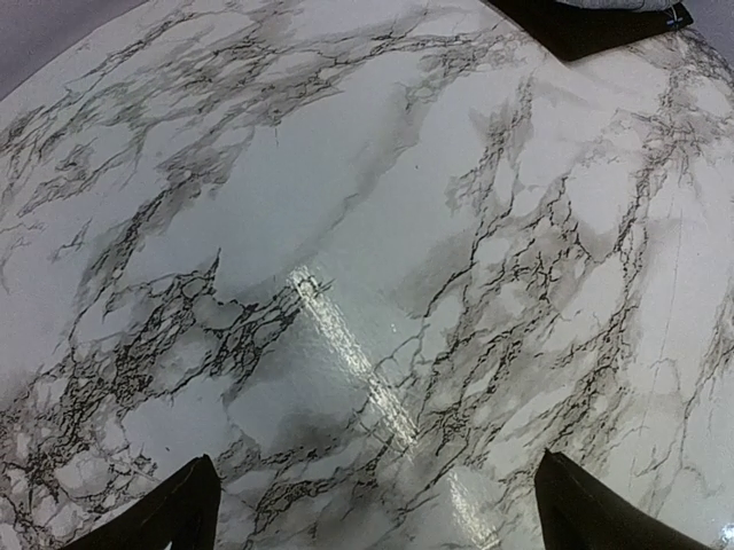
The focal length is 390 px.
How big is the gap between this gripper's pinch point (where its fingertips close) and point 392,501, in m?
0.074

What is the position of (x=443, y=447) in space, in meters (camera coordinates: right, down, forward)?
(0.031, 0.073, 0.160)

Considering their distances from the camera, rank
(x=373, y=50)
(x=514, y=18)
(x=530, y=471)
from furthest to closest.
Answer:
1. (x=514, y=18)
2. (x=373, y=50)
3. (x=530, y=471)

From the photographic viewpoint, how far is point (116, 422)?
0.153 metres

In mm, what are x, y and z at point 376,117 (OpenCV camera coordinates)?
(1, -95, 208)

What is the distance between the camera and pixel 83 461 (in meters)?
0.145

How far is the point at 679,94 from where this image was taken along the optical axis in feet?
0.809

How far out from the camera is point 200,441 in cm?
15.4

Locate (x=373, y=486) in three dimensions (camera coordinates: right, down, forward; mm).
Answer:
(0, 89, 154)

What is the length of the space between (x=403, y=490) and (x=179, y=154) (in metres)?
0.212

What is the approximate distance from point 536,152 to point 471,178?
49mm

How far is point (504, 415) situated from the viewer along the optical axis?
0.165 meters

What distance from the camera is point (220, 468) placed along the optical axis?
15.1cm

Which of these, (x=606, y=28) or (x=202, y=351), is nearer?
(x=202, y=351)

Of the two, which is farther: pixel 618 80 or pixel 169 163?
pixel 618 80

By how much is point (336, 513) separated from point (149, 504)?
0.104 meters

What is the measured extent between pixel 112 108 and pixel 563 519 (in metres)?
0.316

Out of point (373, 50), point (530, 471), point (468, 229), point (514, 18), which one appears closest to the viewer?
point (530, 471)

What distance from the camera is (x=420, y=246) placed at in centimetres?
18.6

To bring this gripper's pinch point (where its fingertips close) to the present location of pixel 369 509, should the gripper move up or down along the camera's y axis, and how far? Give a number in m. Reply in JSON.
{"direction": "down", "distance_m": 0.047}

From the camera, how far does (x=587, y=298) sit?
0.184m

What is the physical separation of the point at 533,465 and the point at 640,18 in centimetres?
41.7

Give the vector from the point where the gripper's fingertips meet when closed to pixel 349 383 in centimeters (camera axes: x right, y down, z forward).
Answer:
(-1.2, -0.9, 7.3)

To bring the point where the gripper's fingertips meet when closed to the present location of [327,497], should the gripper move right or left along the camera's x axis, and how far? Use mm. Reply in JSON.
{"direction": "left", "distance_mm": 22}

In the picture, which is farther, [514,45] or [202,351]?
[514,45]

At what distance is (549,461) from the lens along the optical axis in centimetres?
8.8

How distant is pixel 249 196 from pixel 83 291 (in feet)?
0.354
